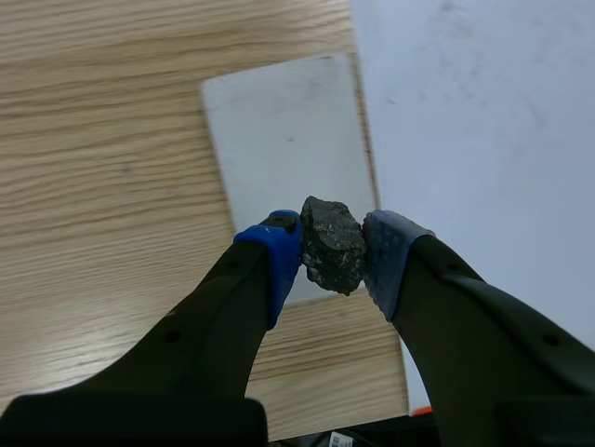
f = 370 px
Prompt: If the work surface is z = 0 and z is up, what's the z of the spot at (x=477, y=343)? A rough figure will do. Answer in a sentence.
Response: Its height is 9 cm.

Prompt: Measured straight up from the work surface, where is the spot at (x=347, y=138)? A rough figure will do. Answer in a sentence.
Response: Its height is 0 cm.

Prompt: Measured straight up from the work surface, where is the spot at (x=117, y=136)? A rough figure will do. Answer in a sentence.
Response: Its height is 0 cm.

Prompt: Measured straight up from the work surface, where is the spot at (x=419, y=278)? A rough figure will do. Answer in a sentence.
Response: Its height is 7 cm.

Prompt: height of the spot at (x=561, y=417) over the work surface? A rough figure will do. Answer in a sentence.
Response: Its height is 12 cm.

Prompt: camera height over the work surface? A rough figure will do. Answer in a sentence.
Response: The camera is at 17 cm.

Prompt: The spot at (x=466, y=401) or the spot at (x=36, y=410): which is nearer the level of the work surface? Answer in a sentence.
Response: The spot at (x=466, y=401) is lower.

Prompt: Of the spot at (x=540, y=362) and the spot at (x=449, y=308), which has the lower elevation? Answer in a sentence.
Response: The spot at (x=449, y=308) is lower.

